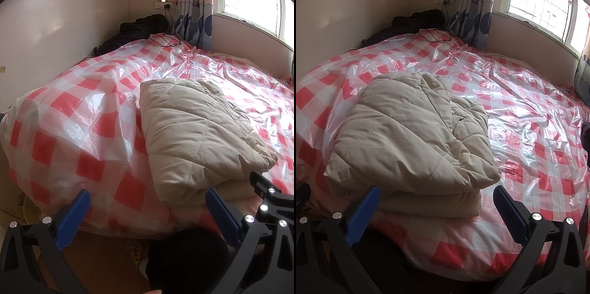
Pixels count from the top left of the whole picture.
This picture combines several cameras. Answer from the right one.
Operator: Could you estimate how much farther the spot at x=508, y=187 is from the camera than the beige padded coat @ x=411, y=145?
Robot: 11.1 centimeters.
Operator: How far is the bed @ x=538, y=126 from where the picture was taken?
Robot: 45.4 centimeters.
Operator: Which would the camera see as farther away: the spot at x=463, y=92 or the spot at x=427, y=45?
Robot: The spot at x=427, y=45.
Operator: What's the range from the camera to the spot at x=474, y=97?
Robot: 52.1 centimeters.
Operator: Checking: how far is the spot at x=436, y=180 from my camera right now?
Robot: 16.5 centimeters.
Operator: i need the depth for the spot at x=319, y=158
Robot: 19.4 centimeters.
Operator: Find the depth of the spot at x=481, y=176.
Robot: 18.6 centimeters.
